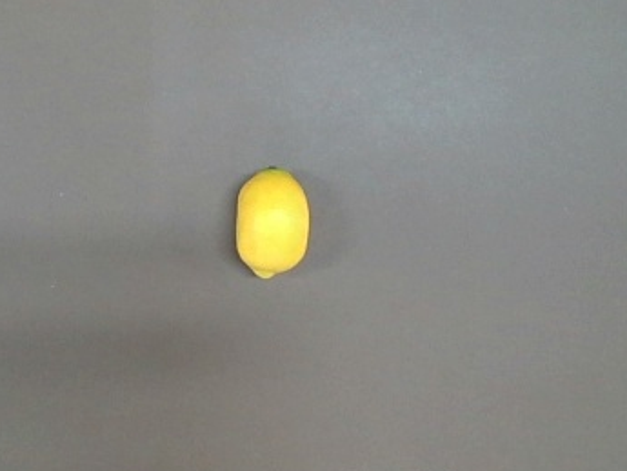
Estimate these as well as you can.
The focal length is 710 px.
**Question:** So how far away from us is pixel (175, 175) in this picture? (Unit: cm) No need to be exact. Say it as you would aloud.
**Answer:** Sixty-one centimetres.

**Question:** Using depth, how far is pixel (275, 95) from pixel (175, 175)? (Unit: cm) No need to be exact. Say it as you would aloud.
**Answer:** Eleven centimetres.

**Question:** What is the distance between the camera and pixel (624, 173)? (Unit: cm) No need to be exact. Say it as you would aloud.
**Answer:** Sixty-four centimetres.

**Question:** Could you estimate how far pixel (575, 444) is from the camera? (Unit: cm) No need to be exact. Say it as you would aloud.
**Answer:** Sixty-seven centimetres.

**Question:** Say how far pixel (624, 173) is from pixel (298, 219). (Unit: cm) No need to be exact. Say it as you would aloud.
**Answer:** Thirty centimetres.

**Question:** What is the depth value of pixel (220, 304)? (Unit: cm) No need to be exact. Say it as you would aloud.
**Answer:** Sixty-three centimetres.

